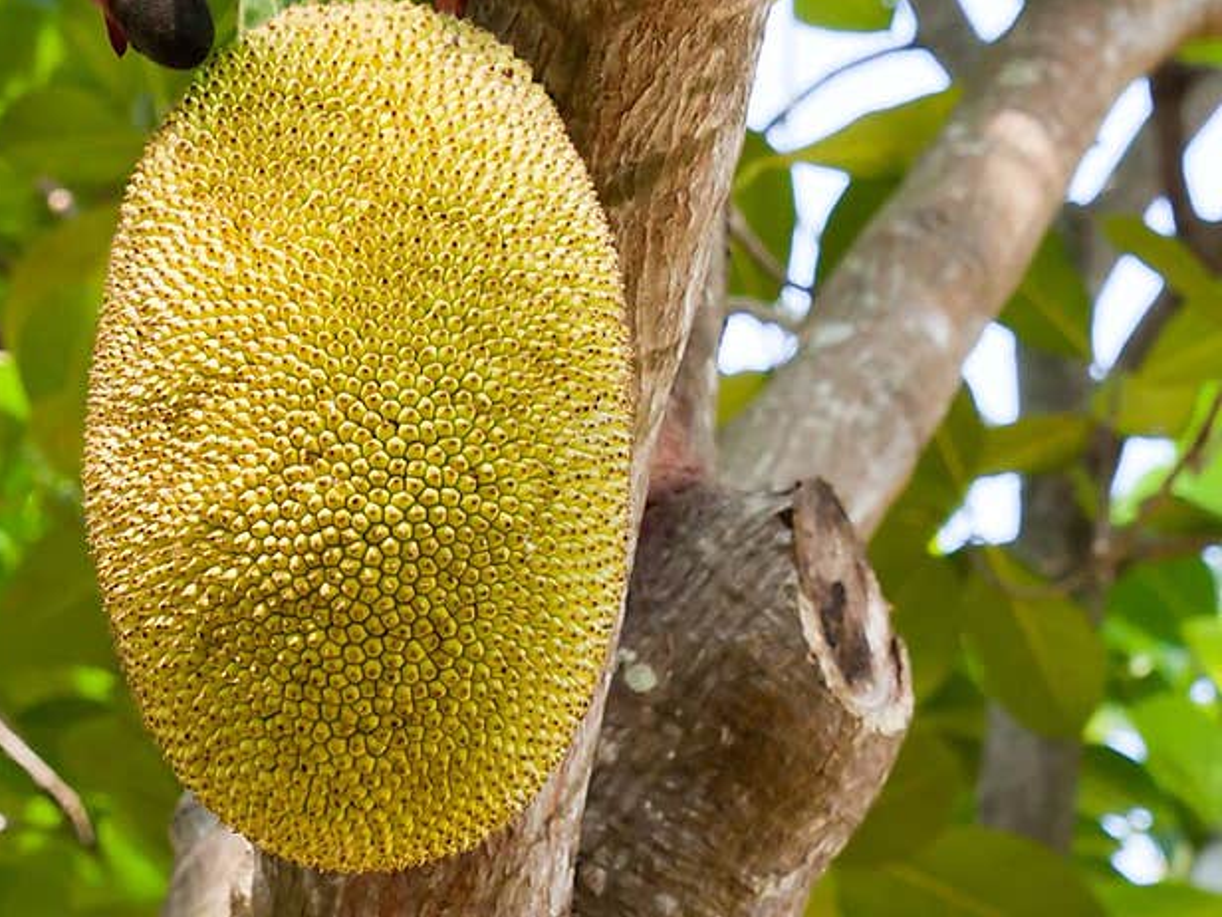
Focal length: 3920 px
Prompt: What is the distance between the spot at pixel (278,794) and the jackfruit at (358,439), measured point to point? Round it.
Response: Approx. 13cm

Prompt: Where along the depth axis is the spot at pixel (645,707), counting from the camera? Round it.
Response: Approx. 190cm

Prompt: Tell me the distance between the camera and the jackfruit. Round it.
Response: Approx. 145cm

Prompt: The spot at pixel (278,794): more than 250cm from the lens or not? (yes/no)
Response: No

Prompt: Could you estimate how far the spot at pixel (294,249) is from the camera? Round it.
Response: Approx. 149cm

